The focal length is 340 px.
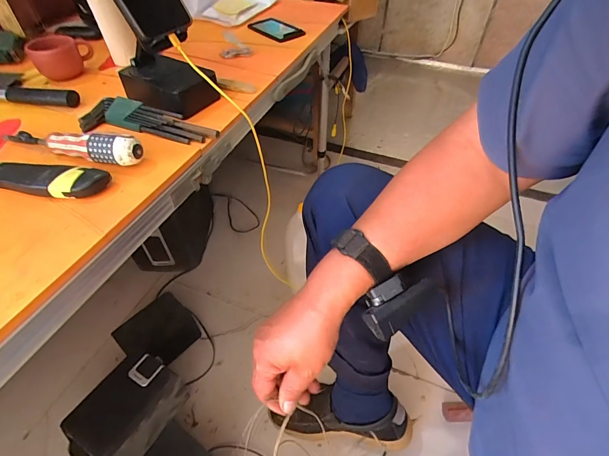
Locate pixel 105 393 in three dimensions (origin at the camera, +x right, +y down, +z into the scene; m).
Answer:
(-0.309, 0.257, 0.523)

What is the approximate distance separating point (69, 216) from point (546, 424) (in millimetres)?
408

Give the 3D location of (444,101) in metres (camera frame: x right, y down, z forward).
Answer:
(0.628, -0.568, 1.515)

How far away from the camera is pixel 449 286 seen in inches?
14.39

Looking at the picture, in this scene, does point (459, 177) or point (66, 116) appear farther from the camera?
point (66, 116)

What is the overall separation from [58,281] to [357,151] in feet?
3.72

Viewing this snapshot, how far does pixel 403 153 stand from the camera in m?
1.29

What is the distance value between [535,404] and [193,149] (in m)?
0.40

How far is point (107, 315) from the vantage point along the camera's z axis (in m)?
0.86

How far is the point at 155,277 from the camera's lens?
904 millimetres

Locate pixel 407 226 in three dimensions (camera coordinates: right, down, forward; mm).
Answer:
(94, -1, 309)

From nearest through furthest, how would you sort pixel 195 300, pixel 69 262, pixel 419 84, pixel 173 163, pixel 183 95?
pixel 69 262
pixel 173 163
pixel 183 95
pixel 195 300
pixel 419 84

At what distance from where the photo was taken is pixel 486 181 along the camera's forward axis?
0.30 metres

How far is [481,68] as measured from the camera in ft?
5.51

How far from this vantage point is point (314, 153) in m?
1.30

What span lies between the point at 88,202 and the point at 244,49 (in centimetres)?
39.8

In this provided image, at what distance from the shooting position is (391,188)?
324 millimetres

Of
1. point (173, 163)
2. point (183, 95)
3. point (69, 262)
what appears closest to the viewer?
point (69, 262)

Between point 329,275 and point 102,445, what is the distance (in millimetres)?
411

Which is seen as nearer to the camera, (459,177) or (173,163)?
(459,177)

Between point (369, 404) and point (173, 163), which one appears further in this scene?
point (369, 404)

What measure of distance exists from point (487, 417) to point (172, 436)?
488 mm

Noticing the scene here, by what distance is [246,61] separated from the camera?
57.3cm
